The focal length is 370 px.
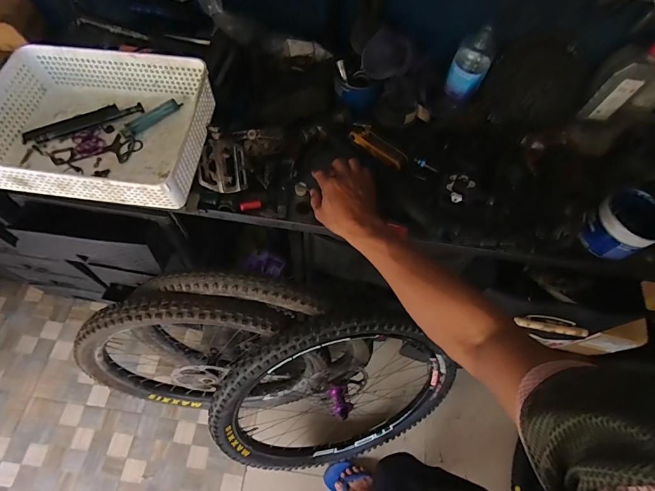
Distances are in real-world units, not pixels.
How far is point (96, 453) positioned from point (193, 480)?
337mm

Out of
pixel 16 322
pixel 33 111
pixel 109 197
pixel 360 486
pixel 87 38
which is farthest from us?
pixel 16 322

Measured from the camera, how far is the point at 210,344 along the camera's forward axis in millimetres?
1370

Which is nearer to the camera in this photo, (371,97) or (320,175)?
(320,175)

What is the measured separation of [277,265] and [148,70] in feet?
2.273

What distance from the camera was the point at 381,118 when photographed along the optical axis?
2.526ft

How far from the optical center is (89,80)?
66.3cm

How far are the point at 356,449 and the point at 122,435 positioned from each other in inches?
30.94

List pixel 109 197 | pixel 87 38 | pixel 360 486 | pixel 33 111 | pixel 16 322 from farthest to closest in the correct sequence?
1. pixel 16 322
2. pixel 360 486
3. pixel 87 38
4. pixel 33 111
5. pixel 109 197

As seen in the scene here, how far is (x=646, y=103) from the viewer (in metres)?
0.835

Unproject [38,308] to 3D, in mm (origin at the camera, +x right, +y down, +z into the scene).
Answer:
(-1094, 237, 1407)

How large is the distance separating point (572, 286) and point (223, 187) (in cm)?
70.8

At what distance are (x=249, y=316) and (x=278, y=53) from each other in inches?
22.24

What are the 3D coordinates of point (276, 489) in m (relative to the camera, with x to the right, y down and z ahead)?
(-0.165, 0.786, 1.197)

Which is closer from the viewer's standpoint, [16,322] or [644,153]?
[644,153]

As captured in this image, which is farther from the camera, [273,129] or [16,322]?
[16,322]

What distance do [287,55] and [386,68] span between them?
0.215m

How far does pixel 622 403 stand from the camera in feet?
3.299

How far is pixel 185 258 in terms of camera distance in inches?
37.75

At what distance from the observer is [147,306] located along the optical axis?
804mm

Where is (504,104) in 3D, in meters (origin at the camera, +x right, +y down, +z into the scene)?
(0.368, -0.293, 0.774)

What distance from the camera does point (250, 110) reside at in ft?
2.298

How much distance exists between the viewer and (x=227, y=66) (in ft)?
2.352
